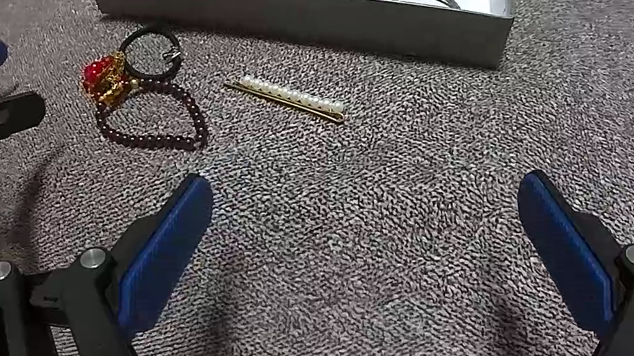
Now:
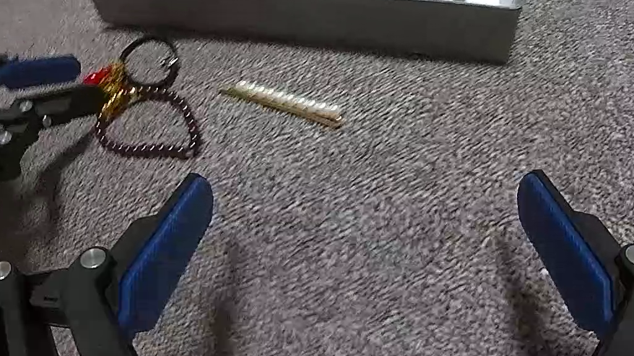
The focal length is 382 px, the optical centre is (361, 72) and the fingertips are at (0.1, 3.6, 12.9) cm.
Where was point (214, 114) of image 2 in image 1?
[219, 107]
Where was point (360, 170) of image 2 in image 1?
[362, 163]
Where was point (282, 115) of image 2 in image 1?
[286, 110]
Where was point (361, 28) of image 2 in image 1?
[361, 29]
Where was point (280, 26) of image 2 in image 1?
[281, 24]
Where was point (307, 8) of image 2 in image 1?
[308, 7]
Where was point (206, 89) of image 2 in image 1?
[210, 83]
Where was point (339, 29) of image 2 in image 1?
[340, 30]
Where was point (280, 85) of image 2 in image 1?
[283, 81]
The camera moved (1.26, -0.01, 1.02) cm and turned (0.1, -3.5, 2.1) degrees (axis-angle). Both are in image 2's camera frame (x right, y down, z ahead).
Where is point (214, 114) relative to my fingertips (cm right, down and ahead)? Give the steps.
Same point in image 1: (219, 107)
Lens distortion: small
Without the rotation = (219, 107) rotated by (-0.1, 3.5, -2.1) degrees = (246, 112)
Shift in x = 246 - 214 = 32 px
Pixels from centre = 246 - 361 = -115 px
Depth = (focal length × move right - pixels from centre × move ahead) / shift = (382 × 1.26 - (-115) × 1.02) / 32 = (481.32 - (-117.3)) / 32 = 598.62 / 32 = 18.7 cm
Right of the camera ≈ -7.6 cm
Down from the camera ≈ 2.2 cm
Offset = (right, down, depth) - fingertips = (-7.6, 2.2, 18.7) - (0.1, 3.6, 12.9) = (-7.7, -1.4, 5.8) cm
Would closing now pinch that exact spot? no
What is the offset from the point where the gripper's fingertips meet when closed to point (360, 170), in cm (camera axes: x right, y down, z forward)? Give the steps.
Same point in image 1: (362, 163)
Lens distortion: small
Without the rotation = (362, 163) rotated by (-0.1, 3.5, -2.1) degrees = (389, 163)
Shift in x = 389 - 360 = 29 px
Pixels from centre = 389 - 361 = 28 px
Depth = (focal length × move right - pixels from centre × move ahead) / shift = (382 × 1.26 - 28 × 1.02) / 29 = (481.32 - 28.56) / 29 = 452.76 / 29 = 15.6 cm
Right of the camera = (x - centre x) × depth / focal length = (360 - 361) × 15.6 / 382 = 0.0 cm
Down from the camera = (y - centre y) × depth / focal length = (170 - 72) × 15.6 / 382 = 4.0 cm
Offset = (right, down, depth) - fingertips = (0.0, 4.0, 15.6) - (0.1, 3.6, 12.9) = (-0.1, 0.4, 2.7) cm
Would closing now pinch that exact spot? no
